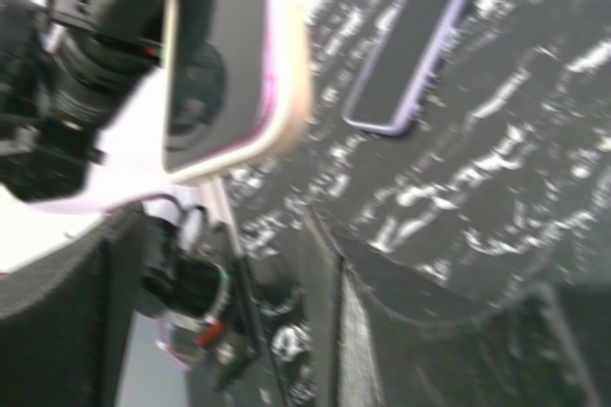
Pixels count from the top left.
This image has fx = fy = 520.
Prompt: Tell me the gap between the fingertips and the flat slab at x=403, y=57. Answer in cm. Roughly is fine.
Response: I estimate 39 centimetres.

